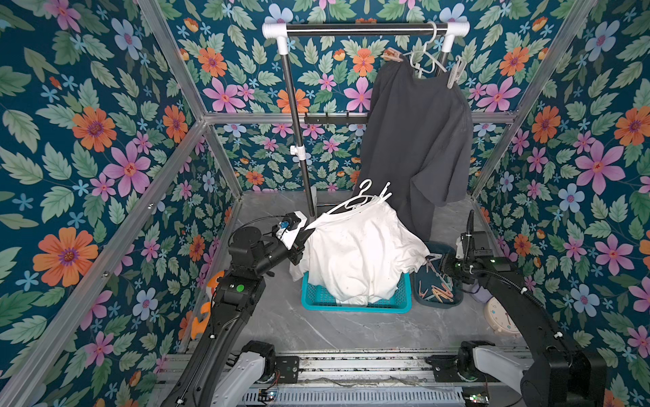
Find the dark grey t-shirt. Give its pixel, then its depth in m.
(416, 147), 0.710 m
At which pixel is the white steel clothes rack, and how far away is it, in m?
(451, 30), 0.573 m
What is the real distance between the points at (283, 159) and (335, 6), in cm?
59.3
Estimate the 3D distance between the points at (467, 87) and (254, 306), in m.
0.965
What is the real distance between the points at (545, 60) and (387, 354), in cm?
107.0
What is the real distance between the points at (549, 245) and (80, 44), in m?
1.384
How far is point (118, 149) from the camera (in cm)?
62.2
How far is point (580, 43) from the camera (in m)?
0.718
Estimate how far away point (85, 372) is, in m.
0.543
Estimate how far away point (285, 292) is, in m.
0.908
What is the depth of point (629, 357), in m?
0.600
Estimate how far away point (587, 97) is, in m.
0.695
